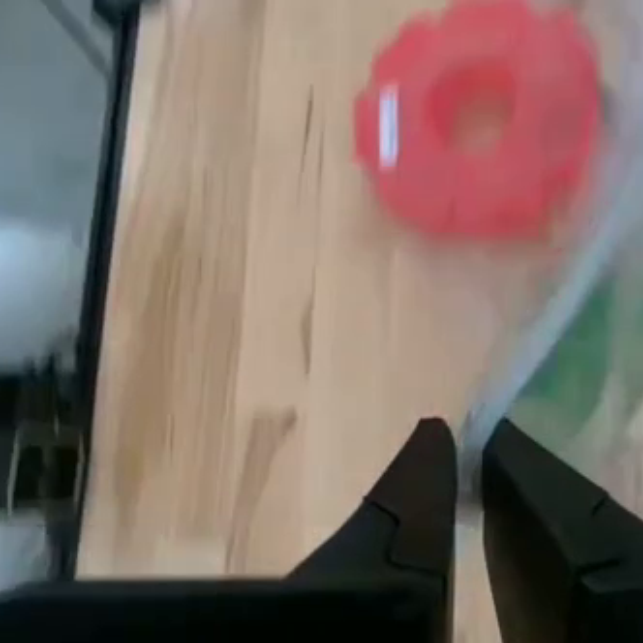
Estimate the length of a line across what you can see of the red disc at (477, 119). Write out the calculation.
Real span ≈ 12.2 cm
Edges: (355, 119), (603, 119)
Span in pixels = 603 - 355 = 248 px
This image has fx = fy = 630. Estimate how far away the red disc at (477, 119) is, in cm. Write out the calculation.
Distance = focal length · real span / span in pixels = 630 · 12.2 / 248 = 31.0 cm
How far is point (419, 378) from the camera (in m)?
0.326
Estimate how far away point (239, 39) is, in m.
0.400
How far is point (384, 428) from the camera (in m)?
0.326
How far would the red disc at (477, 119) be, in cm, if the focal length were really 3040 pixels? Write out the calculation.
Distance = focal length · real span / span in pixels = 3040 · 12.2 / 248 = 149.5 cm
